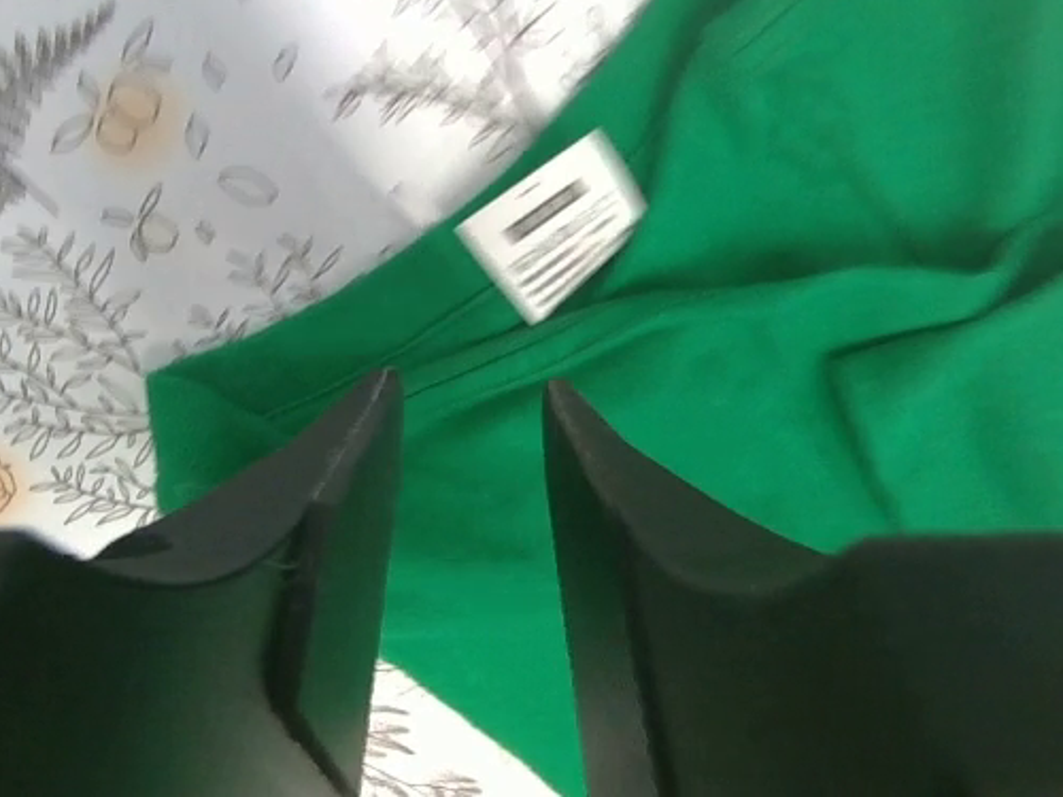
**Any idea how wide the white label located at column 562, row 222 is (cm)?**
2.3 cm

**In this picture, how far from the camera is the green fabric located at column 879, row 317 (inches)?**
7.4 in

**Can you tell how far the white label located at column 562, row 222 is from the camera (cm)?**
16.8 cm

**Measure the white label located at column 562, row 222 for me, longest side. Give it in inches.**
1.4 in

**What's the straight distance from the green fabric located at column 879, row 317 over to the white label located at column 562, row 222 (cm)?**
7.9 cm

